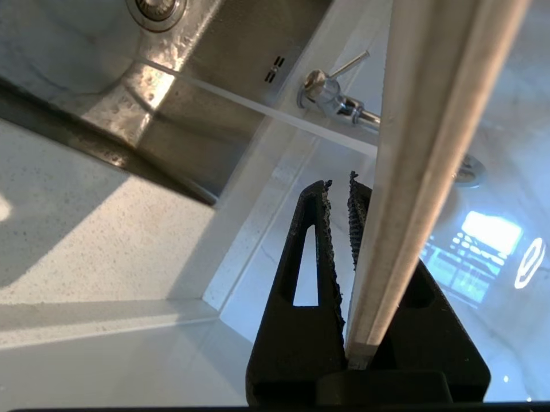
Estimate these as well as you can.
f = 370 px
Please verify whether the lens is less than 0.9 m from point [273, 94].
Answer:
yes
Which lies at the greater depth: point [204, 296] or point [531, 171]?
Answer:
point [204, 296]
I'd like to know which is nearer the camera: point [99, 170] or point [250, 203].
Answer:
point [99, 170]
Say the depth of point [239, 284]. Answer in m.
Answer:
0.658
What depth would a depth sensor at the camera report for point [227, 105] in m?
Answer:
0.646
